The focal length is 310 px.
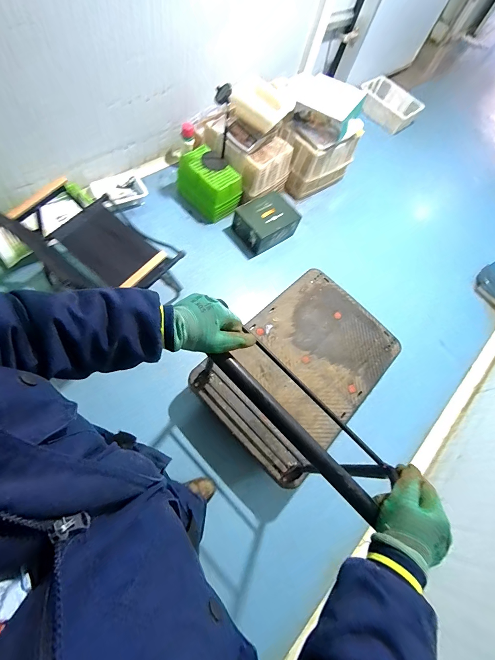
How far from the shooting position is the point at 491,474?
41.47 inches

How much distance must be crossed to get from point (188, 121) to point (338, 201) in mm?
1020

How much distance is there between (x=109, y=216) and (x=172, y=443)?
0.975 meters

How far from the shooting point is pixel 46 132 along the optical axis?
4.515ft

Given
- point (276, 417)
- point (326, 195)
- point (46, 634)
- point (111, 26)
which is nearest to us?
point (46, 634)

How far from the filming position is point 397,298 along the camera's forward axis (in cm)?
187.7

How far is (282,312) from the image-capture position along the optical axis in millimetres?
1357

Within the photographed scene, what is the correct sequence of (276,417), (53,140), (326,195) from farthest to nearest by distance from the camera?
(326,195) > (53,140) > (276,417)

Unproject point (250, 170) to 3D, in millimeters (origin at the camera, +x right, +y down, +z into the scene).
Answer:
(15, -833, 1587)

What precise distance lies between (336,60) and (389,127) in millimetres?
602

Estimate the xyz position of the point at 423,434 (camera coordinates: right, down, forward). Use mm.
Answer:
(774, 462, 1376)

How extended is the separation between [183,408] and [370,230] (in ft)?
5.374

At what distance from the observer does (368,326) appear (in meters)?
1.404

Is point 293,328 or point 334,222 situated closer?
point 293,328

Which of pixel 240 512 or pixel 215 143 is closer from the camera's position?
pixel 240 512

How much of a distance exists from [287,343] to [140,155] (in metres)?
1.287

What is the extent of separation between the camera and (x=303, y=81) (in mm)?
1700

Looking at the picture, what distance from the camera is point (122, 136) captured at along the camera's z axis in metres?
1.481

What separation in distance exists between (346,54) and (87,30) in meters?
1.675

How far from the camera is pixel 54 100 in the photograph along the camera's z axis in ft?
4.148

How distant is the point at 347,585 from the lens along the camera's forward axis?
0.342 metres

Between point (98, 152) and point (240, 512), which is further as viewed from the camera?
point (98, 152)

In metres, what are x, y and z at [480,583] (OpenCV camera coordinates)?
(0.599, 0.653, 0.813)
